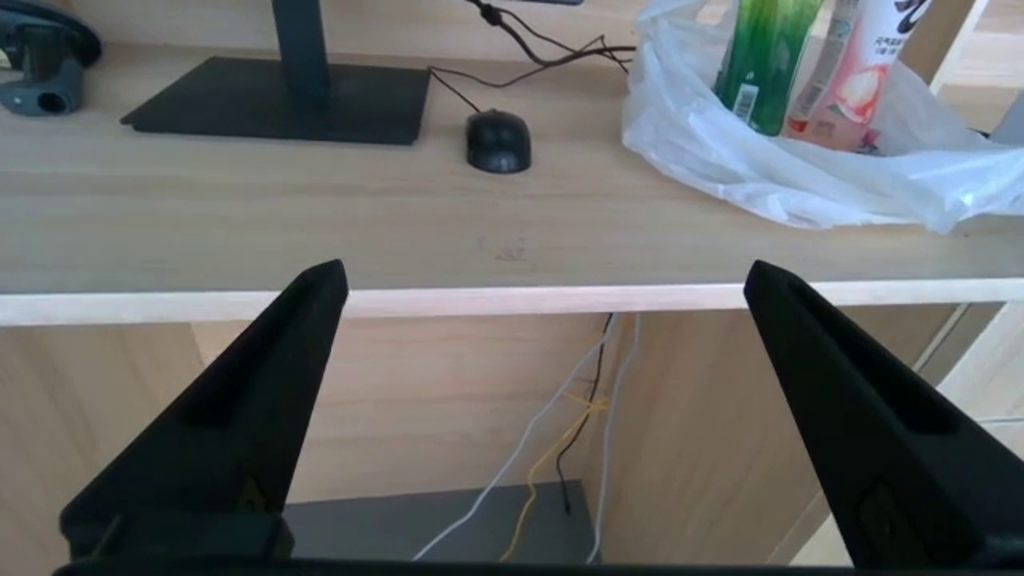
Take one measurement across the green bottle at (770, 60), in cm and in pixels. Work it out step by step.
Physical size ≈ 5.5 cm
Edges: (730, 47), (797, 69)
Apparent size = √((797 - 730)² + (69 - 47)²) = 71 px
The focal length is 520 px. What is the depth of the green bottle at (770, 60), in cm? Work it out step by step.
Depth = focal length × physical size / apparent size = 520 × 5.5 / 71 = 40.3 cm
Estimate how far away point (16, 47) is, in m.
0.46
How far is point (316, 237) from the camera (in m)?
0.30
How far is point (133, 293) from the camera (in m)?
0.24
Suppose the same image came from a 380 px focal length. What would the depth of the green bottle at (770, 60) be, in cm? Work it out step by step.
Depth = focal length × physical size / apparent size = 380 × 5.5 / 71 = 29.4 cm
